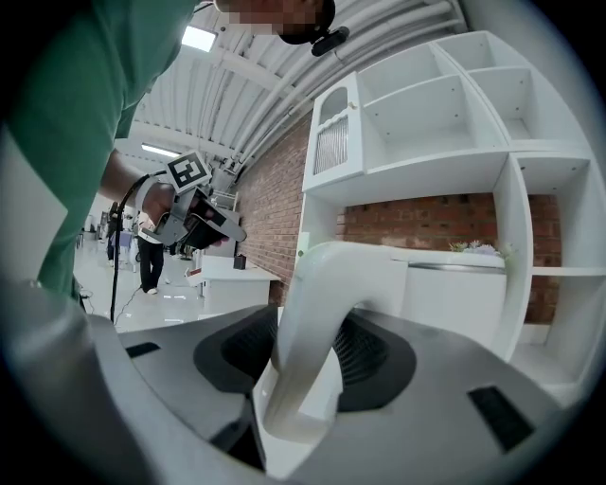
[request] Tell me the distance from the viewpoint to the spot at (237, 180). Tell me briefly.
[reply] In this image, the depth of the spot at (237, 180) is roughly 3.58m.
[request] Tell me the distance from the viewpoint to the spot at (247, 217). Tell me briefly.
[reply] In this image, the depth of the spot at (247, 217) is roughly 2.28m.
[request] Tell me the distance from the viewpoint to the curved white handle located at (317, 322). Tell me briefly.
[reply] In this image, the depth of the curved white handle located at (317, 322) is roughly 0.07m.
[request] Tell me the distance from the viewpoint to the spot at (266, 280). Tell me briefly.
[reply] In this image, the depth of the spot at (266, 280) is roughly 1.15m.
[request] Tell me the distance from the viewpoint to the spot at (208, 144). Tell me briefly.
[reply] In this image, the depth of the spot at (208, 144) is roughly 2.35m.
